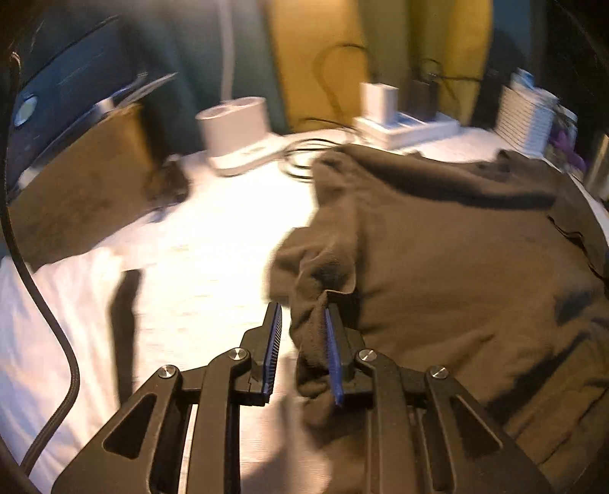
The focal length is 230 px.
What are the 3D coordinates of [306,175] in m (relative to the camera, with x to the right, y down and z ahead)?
(0.005, -0.083, 0.246)

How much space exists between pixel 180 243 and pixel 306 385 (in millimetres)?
167

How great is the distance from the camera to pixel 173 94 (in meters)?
0.22

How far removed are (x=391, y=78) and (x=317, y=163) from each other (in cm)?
21.2

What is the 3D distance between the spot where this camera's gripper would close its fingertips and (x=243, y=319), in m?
0.04

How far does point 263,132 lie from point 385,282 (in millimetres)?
253

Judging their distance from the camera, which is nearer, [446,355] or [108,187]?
[446,355]

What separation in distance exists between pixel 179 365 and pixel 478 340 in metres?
0.20

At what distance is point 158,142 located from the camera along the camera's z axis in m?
0.27

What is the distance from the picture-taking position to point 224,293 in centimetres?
16.4

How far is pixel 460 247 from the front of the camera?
0.16 m

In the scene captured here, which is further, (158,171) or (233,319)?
(158,171)

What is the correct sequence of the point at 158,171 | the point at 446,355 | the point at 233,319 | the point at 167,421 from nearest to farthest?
the point at 167,421, the point at 446,355, the point at 233,319, the point at 158,171

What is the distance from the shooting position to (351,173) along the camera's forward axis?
0.636 ft

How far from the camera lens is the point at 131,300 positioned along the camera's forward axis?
160 millimetres

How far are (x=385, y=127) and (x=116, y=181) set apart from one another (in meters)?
0.33

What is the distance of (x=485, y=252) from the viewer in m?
0.15

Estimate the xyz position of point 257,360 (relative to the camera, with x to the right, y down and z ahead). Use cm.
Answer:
(-1.5, 3.8, 7.5)

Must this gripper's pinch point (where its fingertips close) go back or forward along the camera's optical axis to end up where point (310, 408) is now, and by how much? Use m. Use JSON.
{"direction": "back", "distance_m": 0.022}

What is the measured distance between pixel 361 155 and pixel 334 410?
0.20 m

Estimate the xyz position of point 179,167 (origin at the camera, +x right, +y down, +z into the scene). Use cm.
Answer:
(-15.5, -10.7, 25.4)

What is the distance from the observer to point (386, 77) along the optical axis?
250mm

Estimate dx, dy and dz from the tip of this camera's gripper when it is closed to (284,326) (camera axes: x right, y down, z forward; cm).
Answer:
(-1.1, 1.2, 1.3)

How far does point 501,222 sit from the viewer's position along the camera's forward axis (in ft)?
0.56

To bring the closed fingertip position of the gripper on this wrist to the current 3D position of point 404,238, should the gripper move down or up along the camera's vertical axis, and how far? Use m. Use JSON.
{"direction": "up", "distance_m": 0.045}

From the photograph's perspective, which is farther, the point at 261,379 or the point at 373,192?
the point at 373,192

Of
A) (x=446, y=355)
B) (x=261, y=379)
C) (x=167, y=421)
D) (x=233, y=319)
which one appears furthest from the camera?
(x=233, y=319)
